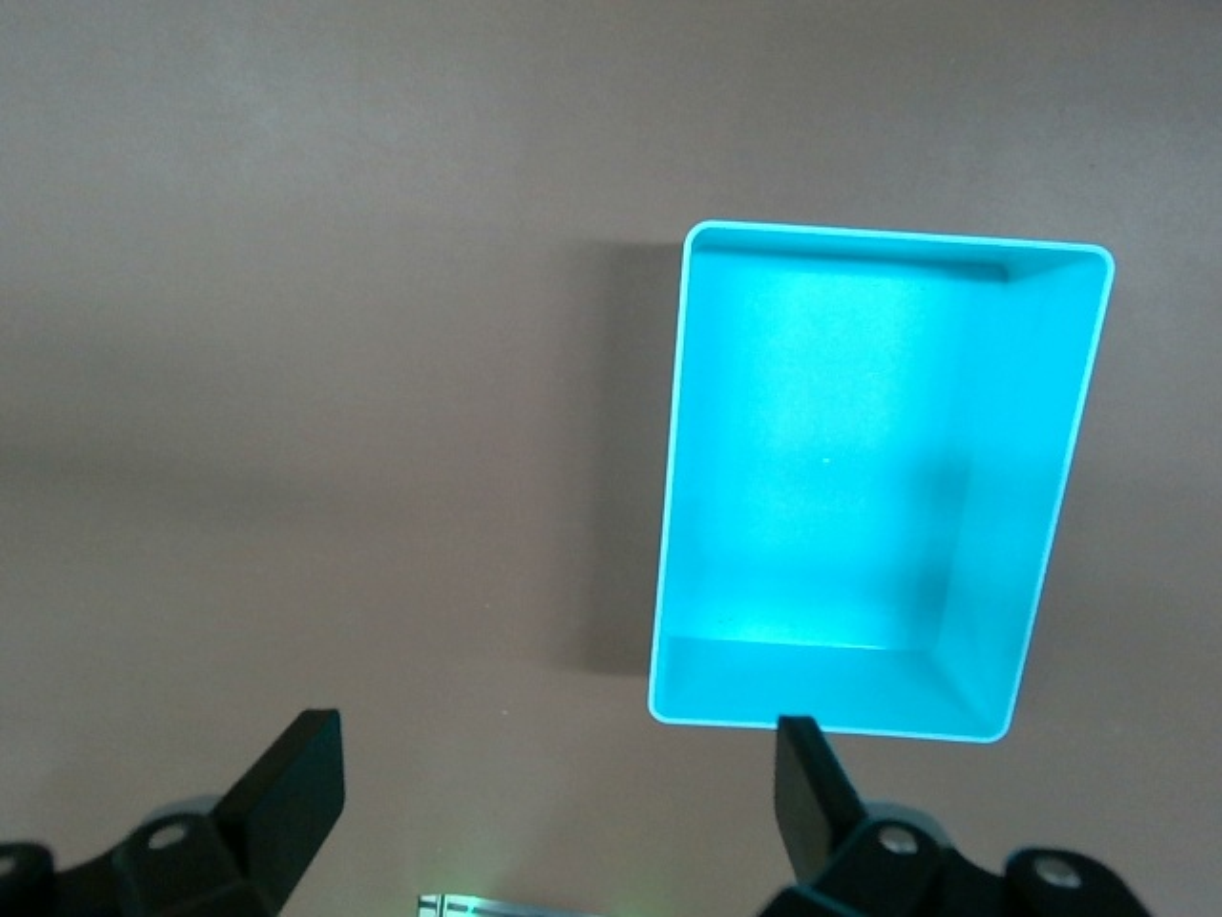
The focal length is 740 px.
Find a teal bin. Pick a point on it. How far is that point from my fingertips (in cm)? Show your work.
Where the fingertips would meet: at (566, 730), depth ≈ 16.4 cm
Teal bin: at (881, 386), depth ≈ 52.9 cm
Ahead = object depth - fingertip depth = 52.9 - 16.4 = 36.5 cm
Right of the fingertips ≈ 20.1 cm
Down from the fingertips ≈ -11.3 cm
Total distance = sqrt(ahead^2 + right^2 + down^2) = sqrt(36.5^2 + 20.1^2 + (-11.3)^2) = 43.2 cm
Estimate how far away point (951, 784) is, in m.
0.615
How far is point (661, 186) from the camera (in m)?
0.501
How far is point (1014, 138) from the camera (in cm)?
48.6
